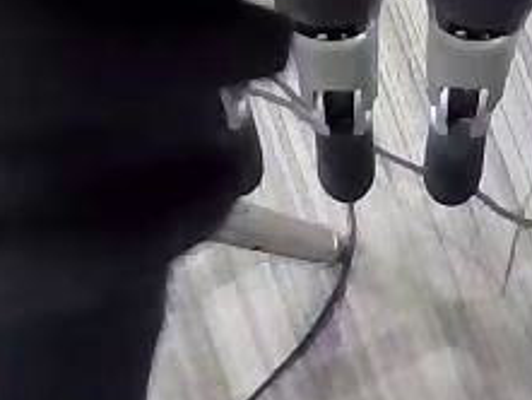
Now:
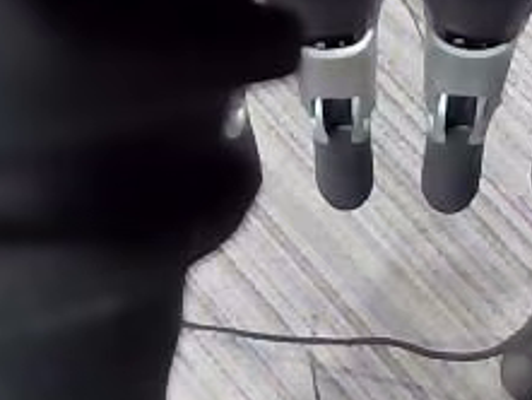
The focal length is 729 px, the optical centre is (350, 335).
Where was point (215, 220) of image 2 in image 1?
on the gripper
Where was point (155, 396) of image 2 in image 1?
on the gripper
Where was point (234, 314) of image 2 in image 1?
hidden
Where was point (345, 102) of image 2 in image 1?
on the gripper
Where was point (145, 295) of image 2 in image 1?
on the gripper
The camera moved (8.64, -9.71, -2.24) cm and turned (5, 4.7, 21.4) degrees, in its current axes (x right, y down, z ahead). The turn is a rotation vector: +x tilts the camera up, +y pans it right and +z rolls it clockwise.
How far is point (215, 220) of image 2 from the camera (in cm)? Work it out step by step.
In image 1: it moves with the camera, so can't triangulate
Estimated depth: about 6.2 cm
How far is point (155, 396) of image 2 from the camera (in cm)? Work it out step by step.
In image 1: it moves with the camera, so can't triangulate
Estimated depth: about 7.0 cm
